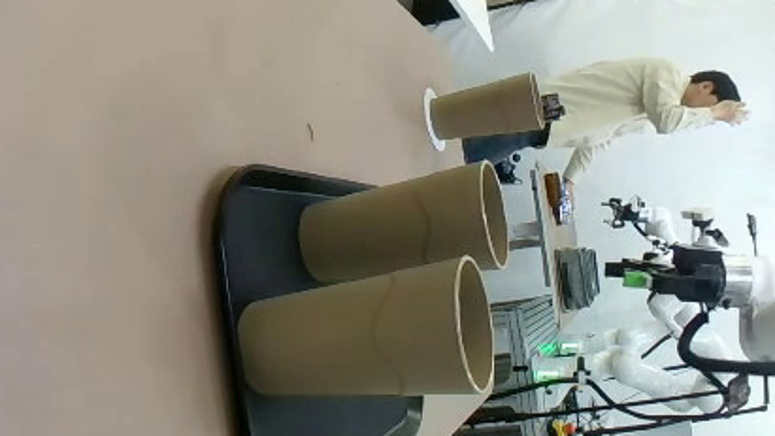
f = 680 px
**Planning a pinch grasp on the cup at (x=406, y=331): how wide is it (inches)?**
Approx. 2.8 inches.

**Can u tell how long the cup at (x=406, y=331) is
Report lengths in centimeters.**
Approx. 16.5 centimeters.

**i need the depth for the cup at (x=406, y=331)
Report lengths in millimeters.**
Approx. 384 millimeters.

